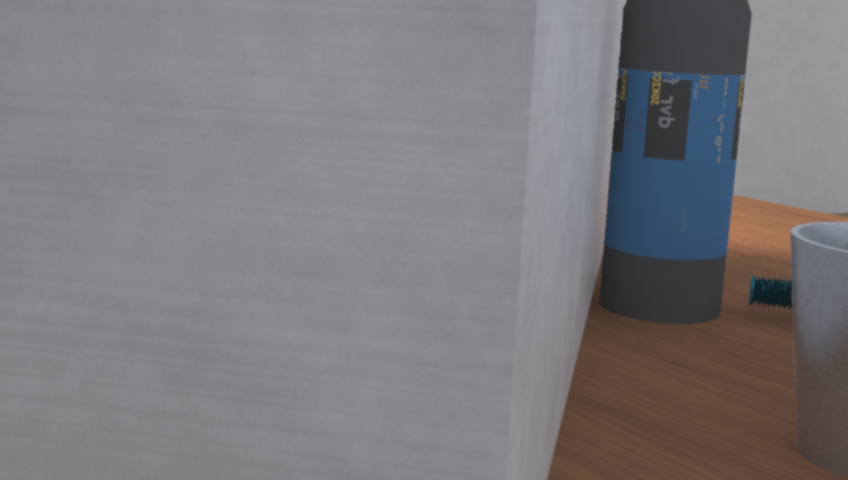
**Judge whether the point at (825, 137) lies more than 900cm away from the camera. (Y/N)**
N

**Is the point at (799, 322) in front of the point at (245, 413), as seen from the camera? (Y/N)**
N

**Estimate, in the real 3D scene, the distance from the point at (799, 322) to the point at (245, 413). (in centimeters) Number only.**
26.7

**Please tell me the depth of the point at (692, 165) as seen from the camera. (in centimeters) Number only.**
65.8

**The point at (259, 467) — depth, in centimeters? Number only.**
29.7

